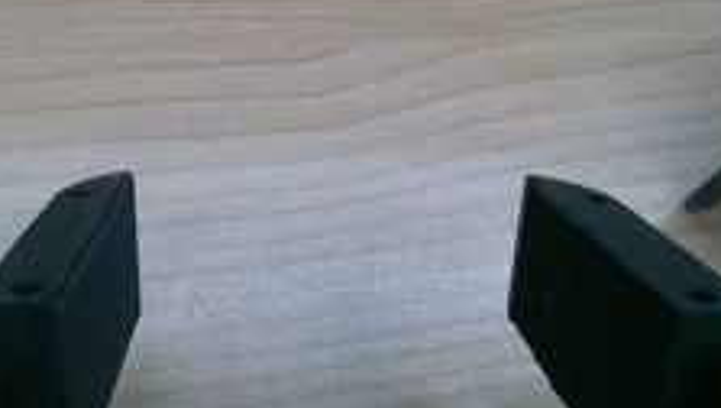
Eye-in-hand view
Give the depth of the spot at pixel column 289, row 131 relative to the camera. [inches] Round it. 6 inches.
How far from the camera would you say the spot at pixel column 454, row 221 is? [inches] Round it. 6 inches.
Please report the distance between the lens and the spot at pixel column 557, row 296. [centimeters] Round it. 9 centimeters.
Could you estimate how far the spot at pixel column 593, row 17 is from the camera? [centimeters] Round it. 18 centimeters.
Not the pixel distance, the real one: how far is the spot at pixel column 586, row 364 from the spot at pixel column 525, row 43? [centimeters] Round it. 10 centimeters.
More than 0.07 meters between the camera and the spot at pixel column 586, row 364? Yes.
